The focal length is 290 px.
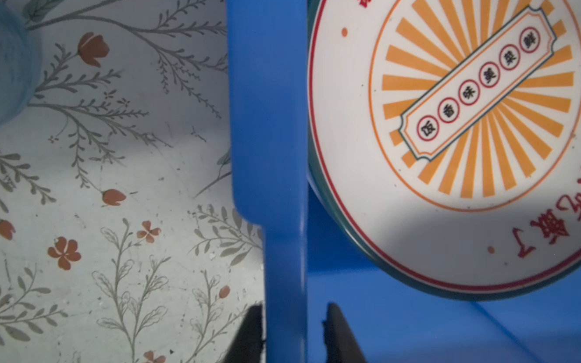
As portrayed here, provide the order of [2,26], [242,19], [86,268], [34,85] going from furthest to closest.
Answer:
[86,268], [34,85], [2,26], [242,19]

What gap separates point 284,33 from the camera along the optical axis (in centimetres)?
6.9

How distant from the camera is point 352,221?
140 millimetres

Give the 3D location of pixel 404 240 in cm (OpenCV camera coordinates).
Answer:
(5.8, 2.7, 15.3)

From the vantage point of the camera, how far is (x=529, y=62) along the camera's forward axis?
15.2cm

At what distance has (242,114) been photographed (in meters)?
0.072

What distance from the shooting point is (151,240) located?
0.175 meters

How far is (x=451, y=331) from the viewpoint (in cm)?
14.2

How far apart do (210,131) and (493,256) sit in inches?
6.53

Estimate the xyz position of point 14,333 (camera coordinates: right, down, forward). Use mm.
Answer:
(-156, 79, 175)

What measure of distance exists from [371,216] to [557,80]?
125mm

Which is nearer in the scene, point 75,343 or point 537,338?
point 537,338

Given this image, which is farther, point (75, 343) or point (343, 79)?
point (75, 343)

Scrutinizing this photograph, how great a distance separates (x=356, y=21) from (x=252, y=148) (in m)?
0.093

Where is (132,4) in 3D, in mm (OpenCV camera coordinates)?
(-84, -88, 149)

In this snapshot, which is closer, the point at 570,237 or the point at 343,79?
the point at 343,79

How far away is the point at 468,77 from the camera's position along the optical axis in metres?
0.150

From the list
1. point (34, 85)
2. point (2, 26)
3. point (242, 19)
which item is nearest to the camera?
point (242, 19)

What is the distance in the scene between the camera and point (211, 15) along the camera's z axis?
0.508 feet

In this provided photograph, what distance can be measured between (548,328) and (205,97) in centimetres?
19.9

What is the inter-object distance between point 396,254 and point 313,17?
11.0 cm

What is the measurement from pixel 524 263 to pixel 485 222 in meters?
0.026

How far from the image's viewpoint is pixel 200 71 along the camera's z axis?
160 millimetres
